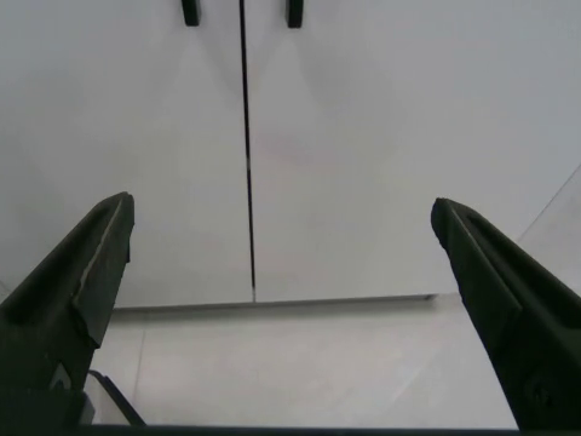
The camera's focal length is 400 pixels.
1. How far does the camera sit from the spot at 358,182? Reply in plain English.
About 42.0 centimeters from the camera.
2. how far is the spot at 358,182 from the spot at 403,51 in real life
Reply in plain English.
Just about 14.0 centimeters.
3. nearer the camera? the spot at 343,143 or the spot at 150,75
Reply in plain English.
The spot at 150,75 is nearer.
4. Depth check: is the spot at 416,360 in front of the spot at 403,51 from the camera's point of view?
no
5. Does the spot at 298,248 fall at a range of less than 20 centimeters from the camera?
no
6. From the spot at 343,143, how far is the spot at 298,248? Reply in plain English.
Around 16.5 centimeters, point to point.
